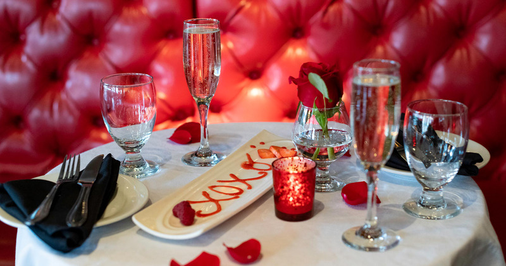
Does the small glass vase @ (322, 140) have a width larger than 3 centimetres?
Answer:
yep
Tell me the distance from the viewpoint to the silverware set @ (66, 178). Reply in plain English.
Answer:
The silverware set @ (66, 178) appears at a camera distance of 92.4 centimetres.
Which of these two is further from the camera: the small glass vase @ (322, 140), the champagne flute @ (374, 140)? Reply in plain English.
Answer:
Between the champagne flute @ (374, 140) and the small glass vase @ (322, 140), the one that lies farther from the camera is the small glass vase.
Can you estimate how long the small glass vase @ (322, 140) is? Reply in plain English.
Answer:
The physical length of the small glass vase @ (322, 140) comes to roughly 10.7 centimetres.
